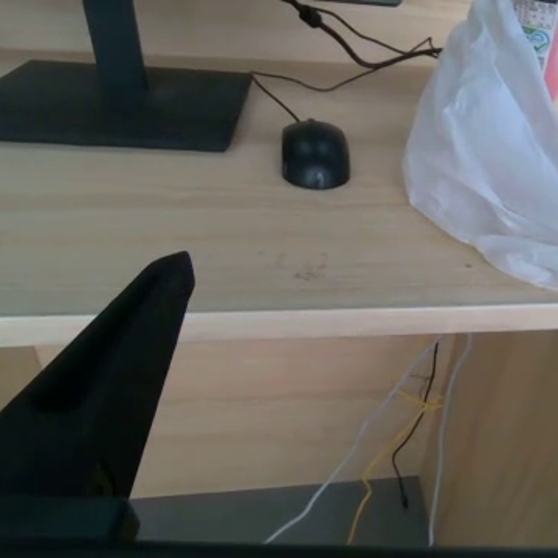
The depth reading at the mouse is 37.1 centimeters.
